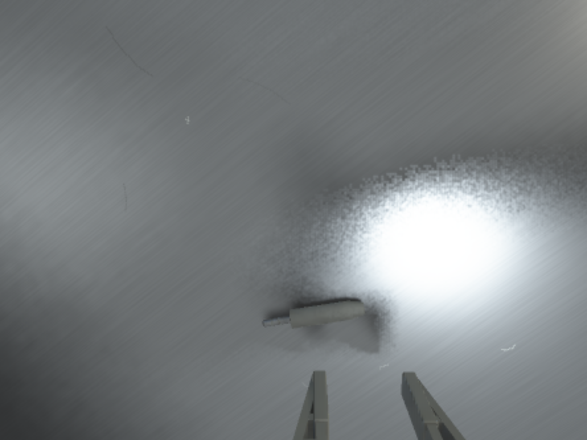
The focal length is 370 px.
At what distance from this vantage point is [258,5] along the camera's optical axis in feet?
0.555

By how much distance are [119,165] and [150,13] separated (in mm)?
70

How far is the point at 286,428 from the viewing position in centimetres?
19.7

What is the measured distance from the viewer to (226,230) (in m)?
0.183

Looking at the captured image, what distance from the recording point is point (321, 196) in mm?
179

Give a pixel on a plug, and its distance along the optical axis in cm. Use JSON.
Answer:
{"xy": [320, 315], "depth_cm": 17.8}

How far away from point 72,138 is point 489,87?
195 millimetres

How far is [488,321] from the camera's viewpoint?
184 mm

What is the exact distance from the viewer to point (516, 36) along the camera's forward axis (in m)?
0.166

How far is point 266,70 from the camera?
0.567 ft

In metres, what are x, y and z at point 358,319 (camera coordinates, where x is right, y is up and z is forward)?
(0.033, -0.050, 0.187)

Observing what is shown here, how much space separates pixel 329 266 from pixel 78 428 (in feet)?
0.527

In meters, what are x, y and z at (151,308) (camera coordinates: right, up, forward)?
(-0.072, -0.045, 0.190)

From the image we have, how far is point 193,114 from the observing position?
0.177 m

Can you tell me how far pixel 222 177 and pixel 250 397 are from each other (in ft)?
0.375
